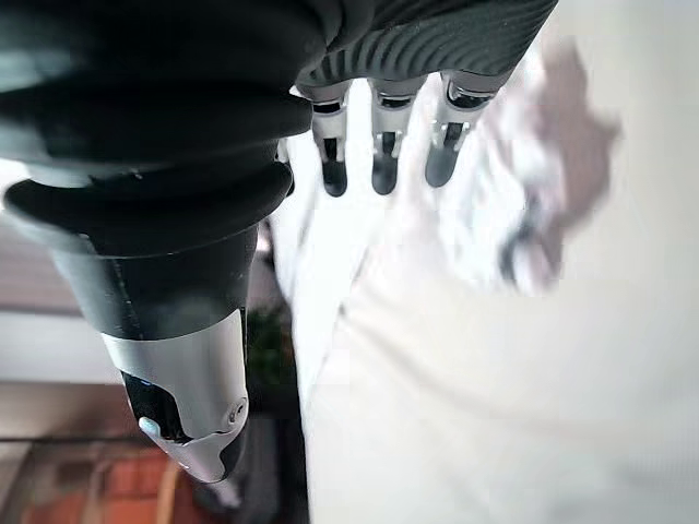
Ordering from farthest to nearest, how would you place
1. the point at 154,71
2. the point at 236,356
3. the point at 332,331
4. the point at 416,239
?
the point at 332,331
the point at 416,239
the point at 236,356
the point at 154,71

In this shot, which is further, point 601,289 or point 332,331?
point 332,331

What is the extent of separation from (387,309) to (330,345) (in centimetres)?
24.8

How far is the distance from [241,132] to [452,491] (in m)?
0.481

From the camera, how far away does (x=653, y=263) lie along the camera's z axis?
247mm

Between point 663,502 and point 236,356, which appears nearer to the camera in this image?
point 236,356

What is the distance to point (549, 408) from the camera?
31.3cm

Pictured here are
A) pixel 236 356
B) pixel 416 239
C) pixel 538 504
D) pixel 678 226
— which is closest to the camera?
pixel 236 356

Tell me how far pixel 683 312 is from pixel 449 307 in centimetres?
21.3

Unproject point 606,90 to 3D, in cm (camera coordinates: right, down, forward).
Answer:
(22.0, -15.3, 28.3)

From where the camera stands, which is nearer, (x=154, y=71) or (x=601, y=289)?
(x=154, y=71)

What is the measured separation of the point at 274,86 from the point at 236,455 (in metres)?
0.093

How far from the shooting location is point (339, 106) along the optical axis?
12.5cm

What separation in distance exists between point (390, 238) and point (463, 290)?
0.191 meters

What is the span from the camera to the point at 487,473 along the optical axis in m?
0.376

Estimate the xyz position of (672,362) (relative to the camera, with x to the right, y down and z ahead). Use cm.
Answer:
(23.7, 6.2, 24.5)

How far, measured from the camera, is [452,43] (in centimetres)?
8.7

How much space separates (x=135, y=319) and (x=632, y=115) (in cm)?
35.6

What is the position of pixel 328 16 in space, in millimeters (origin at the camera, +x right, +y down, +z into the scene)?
(-2, -45, 59)

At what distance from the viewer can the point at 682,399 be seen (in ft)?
0.806

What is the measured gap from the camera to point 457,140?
0.513 ft

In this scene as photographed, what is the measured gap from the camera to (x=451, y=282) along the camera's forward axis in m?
0.424

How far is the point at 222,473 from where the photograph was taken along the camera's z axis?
101 millimetres
